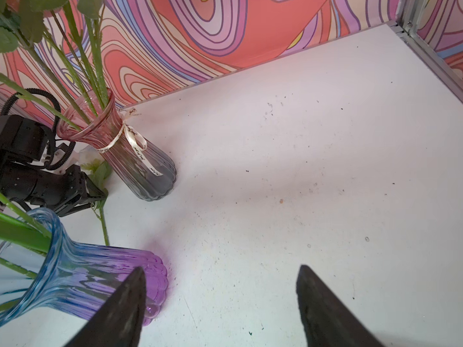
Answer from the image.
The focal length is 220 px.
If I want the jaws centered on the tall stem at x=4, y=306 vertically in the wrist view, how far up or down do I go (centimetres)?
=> down 10.2 cm
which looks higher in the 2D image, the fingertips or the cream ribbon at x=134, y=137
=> the cream ribbon at x=134, y=137
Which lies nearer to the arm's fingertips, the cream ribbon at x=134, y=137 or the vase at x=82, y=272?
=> the vase
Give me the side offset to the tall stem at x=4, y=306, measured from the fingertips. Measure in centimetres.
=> left 17.8 cm
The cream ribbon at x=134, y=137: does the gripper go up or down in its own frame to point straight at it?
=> down
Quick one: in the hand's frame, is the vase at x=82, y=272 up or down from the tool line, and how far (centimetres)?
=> down 12.6 cm
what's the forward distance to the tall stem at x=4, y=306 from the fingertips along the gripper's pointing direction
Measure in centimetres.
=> around 4.9 cm
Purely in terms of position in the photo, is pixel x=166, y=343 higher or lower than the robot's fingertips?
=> lower
